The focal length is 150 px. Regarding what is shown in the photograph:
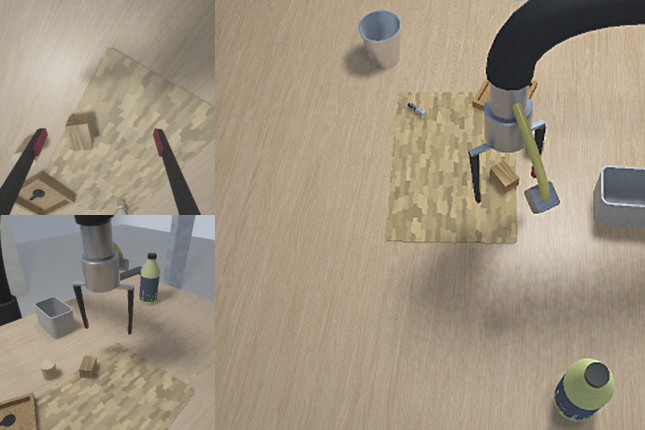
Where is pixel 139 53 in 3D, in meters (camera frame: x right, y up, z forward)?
(0.041, 0.069, 0.196)

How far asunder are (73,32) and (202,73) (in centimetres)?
17.8

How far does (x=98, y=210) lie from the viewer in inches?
14.33

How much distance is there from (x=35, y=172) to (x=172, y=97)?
284 mm

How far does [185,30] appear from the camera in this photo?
7.21 inches

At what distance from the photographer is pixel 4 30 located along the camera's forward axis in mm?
184

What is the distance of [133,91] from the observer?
0.716 ft

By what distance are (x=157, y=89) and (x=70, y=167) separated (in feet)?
0.692

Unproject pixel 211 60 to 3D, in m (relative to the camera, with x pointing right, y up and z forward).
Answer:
(0.137, 0.062, 0.200)

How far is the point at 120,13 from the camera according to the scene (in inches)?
6.89

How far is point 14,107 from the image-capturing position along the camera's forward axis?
23.3cm

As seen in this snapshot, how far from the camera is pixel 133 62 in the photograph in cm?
19.9

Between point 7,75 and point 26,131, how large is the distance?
0.094 m

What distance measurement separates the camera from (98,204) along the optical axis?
13.89 inches

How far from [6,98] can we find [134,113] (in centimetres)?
18.7

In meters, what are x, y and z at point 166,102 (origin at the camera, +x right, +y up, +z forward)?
(0.087, 0.008, 0.227)

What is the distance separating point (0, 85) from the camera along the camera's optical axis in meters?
0.216
